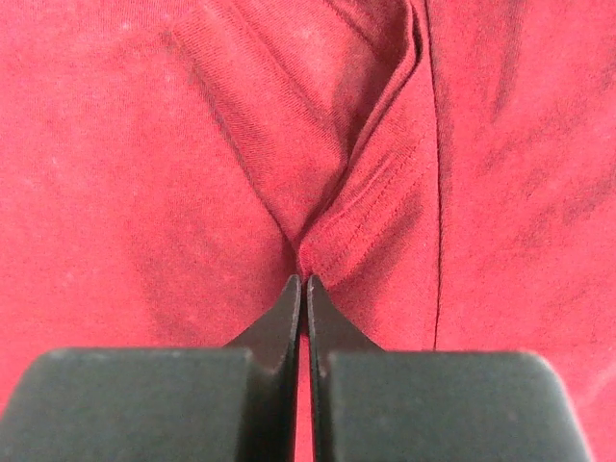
Prompt: How far off is the spot at column 305, row 302 from whoever took this picture in inches? Leave out the unit.
Response: 4.8

Prompt: How far off is the spot at column 562, row 115 from whoever took this picture in inches? Leave out the unit.
Response: 5.9

Prompt: How far off is the spot at column 539, row 237 from whoever took this picture in inches? Leave out the unit.
Response: 6.2

Prompt: How far off is the spot at column 409, row 230 from whoever took this picture in inches? Leave out the unit.
Response: 5.8

Prompt: How far off is the spot at column 543, row 338 from whoever took this picture in inches? Leave out the unit.
Response: 6.4

Prompt: How far off is the spot at column 126, row 336 from whoever took this picture in inches? Leave out the unit.
Response: 6.1

